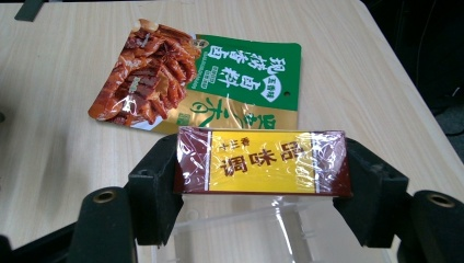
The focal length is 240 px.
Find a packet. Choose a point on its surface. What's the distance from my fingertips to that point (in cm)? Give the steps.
Where the fingertips would meet: pixel (250, 145), depth: about 11.2 cm
Packet: pixel (198, 80), depth: about 28.5 cm
Ahead = object depth - fingertip depth = 28.5 - 11.2 = 17.3 cm
Right of the fingertips: about -4.9 cm
Down from the fingertips: about -6.7 cm
Total distance = sqrt(ahead^2 + right^2 + down^2) = sqrt(17.3^2 + (-4.9)^2 + (-6.7)^2) = 19.2 cm
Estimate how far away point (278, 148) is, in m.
0.08
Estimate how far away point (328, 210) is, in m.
0.24
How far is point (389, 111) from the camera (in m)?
0.31
